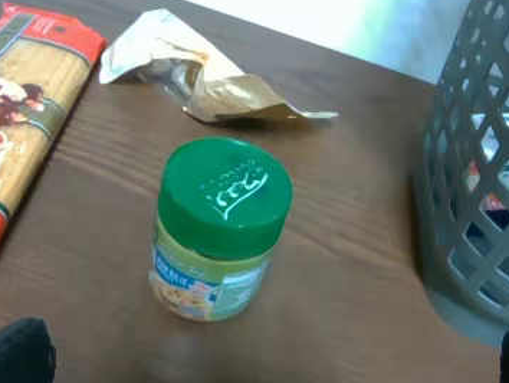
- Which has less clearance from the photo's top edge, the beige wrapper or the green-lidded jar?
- The beige wrapper.
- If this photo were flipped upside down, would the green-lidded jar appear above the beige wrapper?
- Yes.
